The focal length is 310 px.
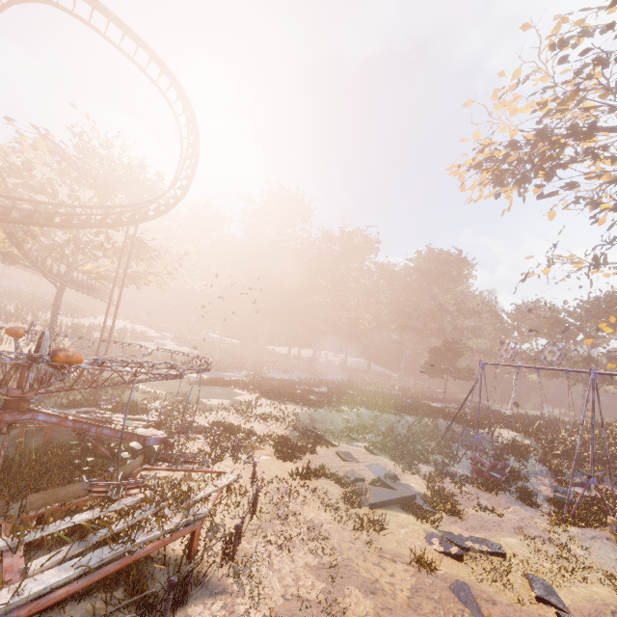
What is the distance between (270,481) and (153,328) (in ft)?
171

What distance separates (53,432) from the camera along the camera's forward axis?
41.2 ft

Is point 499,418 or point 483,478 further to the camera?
point 499,418

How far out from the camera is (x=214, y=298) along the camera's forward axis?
7256 cm

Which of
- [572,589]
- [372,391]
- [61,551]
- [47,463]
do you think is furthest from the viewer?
[372,391]

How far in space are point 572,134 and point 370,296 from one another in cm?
5601

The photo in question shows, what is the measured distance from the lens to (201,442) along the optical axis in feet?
46.4

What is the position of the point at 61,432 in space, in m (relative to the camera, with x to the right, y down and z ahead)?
(-10.12, 5.07, 12.62)

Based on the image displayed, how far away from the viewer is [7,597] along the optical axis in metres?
4.34

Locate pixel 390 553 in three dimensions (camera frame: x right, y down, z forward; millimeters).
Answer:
(2271, 6760, 8500)

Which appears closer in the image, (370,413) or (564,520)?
(564,520)

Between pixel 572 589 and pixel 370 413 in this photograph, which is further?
pixel 370 413

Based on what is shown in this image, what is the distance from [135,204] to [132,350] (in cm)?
2131

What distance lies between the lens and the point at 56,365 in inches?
236

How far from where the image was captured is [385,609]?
6.23 m

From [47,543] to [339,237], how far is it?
2887 inches

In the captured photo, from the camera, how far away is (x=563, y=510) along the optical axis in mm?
12516

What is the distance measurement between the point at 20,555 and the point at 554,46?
29.7m

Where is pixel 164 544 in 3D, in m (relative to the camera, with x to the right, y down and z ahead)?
(-2.86, 4.67, 6.11)

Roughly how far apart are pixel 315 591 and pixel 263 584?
1073 millimetres

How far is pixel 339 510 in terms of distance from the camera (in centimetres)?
1003

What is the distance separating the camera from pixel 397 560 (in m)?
8.26

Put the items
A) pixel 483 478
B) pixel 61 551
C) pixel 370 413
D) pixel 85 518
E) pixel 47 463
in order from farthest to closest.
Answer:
pixel 370 413
pixel 483 478
pixel 47 463
pixel 85 518
pixel 61 551
